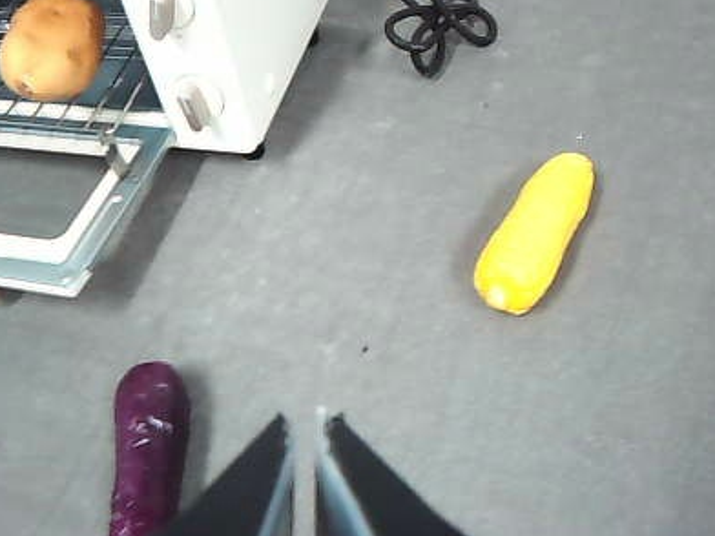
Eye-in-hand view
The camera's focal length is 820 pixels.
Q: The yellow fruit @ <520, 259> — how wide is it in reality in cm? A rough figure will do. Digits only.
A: 4
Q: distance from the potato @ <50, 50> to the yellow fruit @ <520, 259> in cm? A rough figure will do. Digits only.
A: 33
